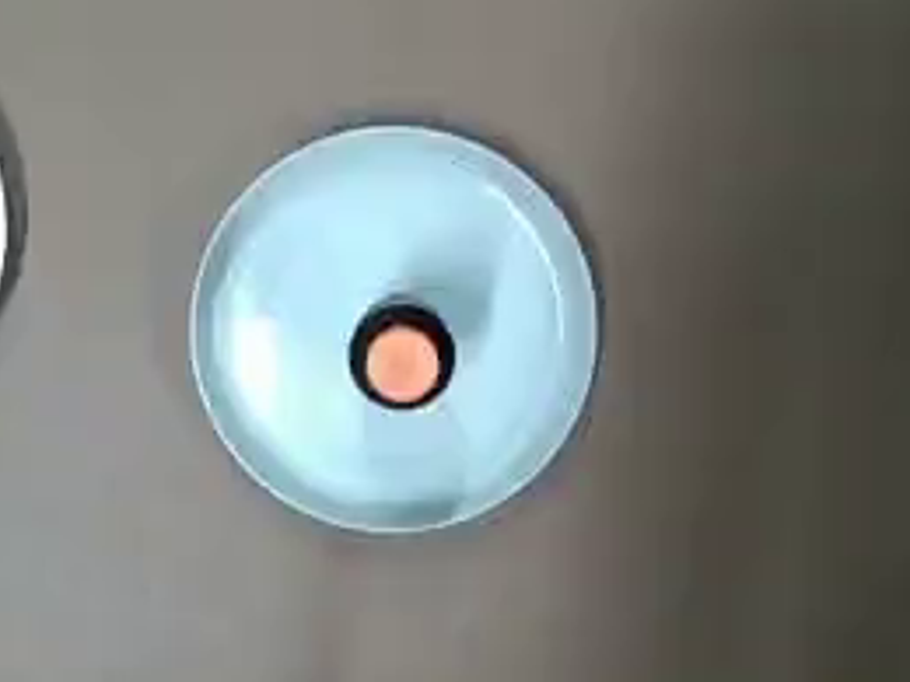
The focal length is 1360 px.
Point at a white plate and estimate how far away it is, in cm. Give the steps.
Pixel: (379, 215)
Edge pixels: (194, 328), (596, 328)
Span in the image = 596 - 194 = 402 px
Real span ≈ 18.3 cm
Distance from the camera = focal length * real span / span in the image = 1360 * 18.3 / 402 = 61.9 cm
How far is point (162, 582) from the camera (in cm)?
65.2
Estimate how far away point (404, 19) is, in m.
0.618
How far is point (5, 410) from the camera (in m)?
0.642
